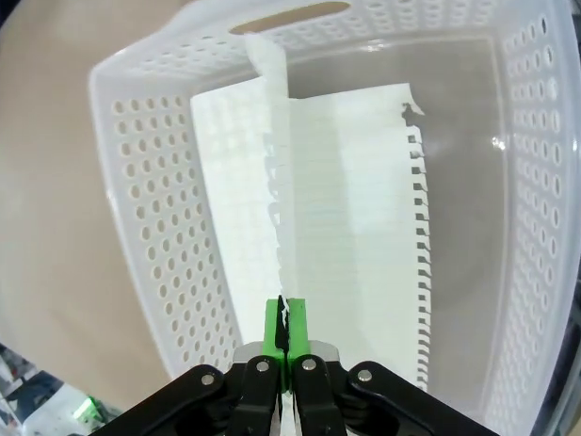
Camera distance of the spot at column 175, row 224?
[A] 203.0cm [B] 20.2cm [C] 94.0cm [D] 43.5cm
=> B
Is the basket at column 152, row 228 out past 41cm from the camera?
[A] Yes [B] No
=> B
Taking depth into account, what's the distance between the basket at column 152, row 228 and the spot at column 456, row 366?
[A] 31.8cm [B] 21.3cm [C] 47.4cm [D] 14.3cm
=> B
How much distance separates the camera from the spot at column 149, row 135?
[A] 37.3cm [B] 18.2cm [C] 12.7cm [D] 26.0cm
=> B
